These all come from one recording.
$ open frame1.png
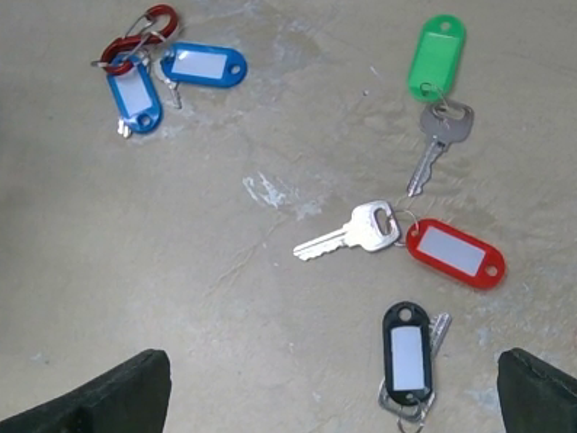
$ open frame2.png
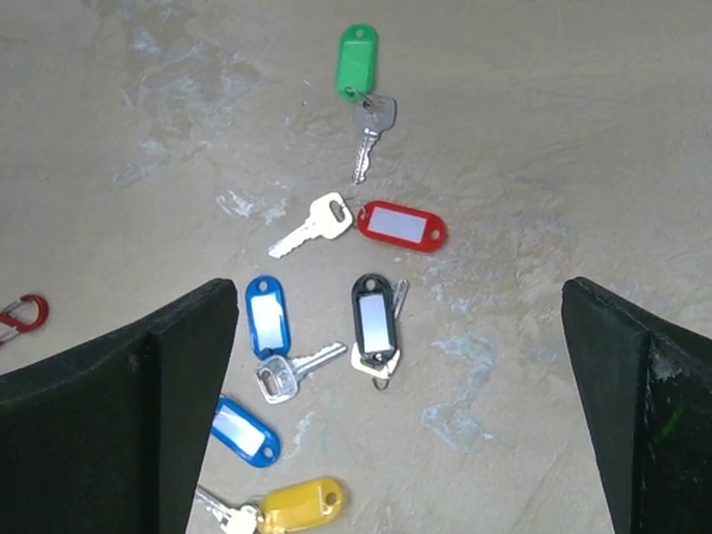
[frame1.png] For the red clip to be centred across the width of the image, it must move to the right.
